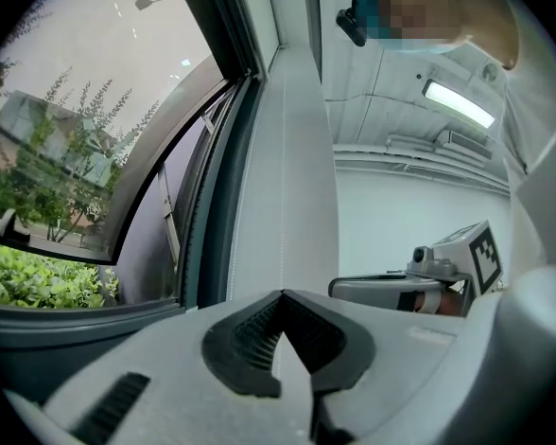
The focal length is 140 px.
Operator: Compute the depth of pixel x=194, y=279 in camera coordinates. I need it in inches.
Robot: Looks like 9.1 in.
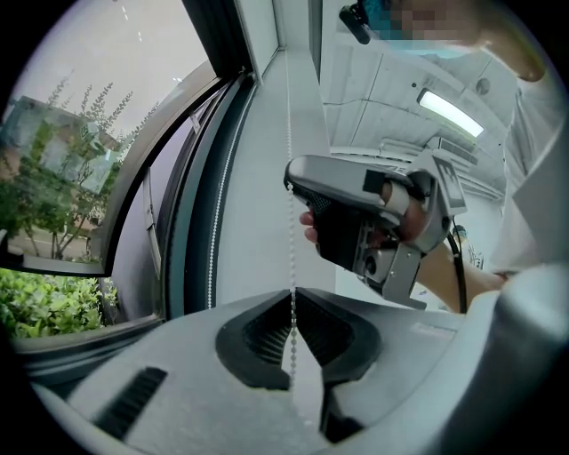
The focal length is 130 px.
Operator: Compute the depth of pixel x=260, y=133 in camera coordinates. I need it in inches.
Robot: Looks like 11.9 in.
